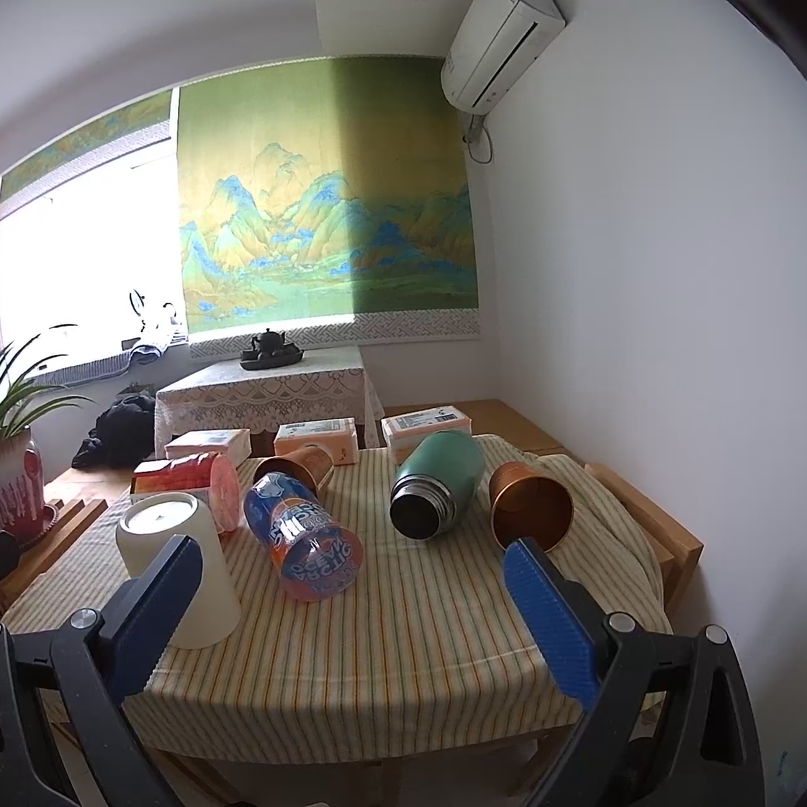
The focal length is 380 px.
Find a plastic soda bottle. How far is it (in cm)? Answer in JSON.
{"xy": [306, 539], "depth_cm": 25.8}
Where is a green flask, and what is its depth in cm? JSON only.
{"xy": [432, 486], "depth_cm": 31.4}
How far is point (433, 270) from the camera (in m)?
1.723
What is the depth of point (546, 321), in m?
1.301
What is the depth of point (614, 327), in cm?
88.7
